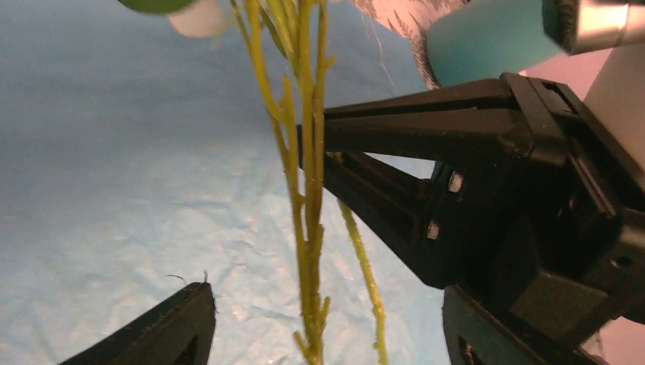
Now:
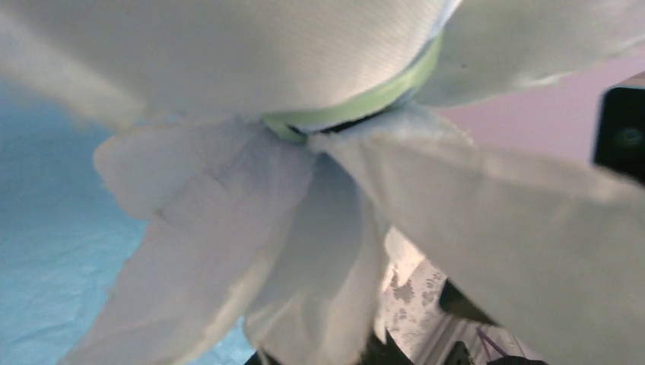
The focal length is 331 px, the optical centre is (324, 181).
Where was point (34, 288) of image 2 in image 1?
[202, 154]
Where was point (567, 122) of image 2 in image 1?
out of view
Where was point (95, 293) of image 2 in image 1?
[253, 180]
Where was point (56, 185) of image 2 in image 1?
[235, 49]
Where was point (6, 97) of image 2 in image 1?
out of view
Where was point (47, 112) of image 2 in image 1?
out of view
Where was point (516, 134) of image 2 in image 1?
out of view
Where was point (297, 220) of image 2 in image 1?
out of view
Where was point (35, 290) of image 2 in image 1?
[203, 156]
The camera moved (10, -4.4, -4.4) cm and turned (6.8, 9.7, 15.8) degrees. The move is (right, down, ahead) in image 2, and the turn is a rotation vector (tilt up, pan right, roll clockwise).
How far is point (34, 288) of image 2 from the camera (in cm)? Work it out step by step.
Match in image 1: (202, 154)
Lens distortion: small
With the camera's turn undone = (202, 154) rotated by (-6.8, -9.7, -15.8) degrees = (136, 238)
Shift in x = 136 − 34 = 102 px
Pixels from centre = 136 − 324 = -188 px
Depth = (focal length × move right − pixels from centre × move ahead) ÷ shift = (331 × 10 − (-188) × (-4.4)) ÷ 102 = (3310 − 827.2) ÷ 102 = 2482.8 ÷ 102 = 24.3 cm
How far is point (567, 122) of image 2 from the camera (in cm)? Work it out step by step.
Match in image 1: out of view, so can't triangulate
Estimated depth ≈ 58.0 cm
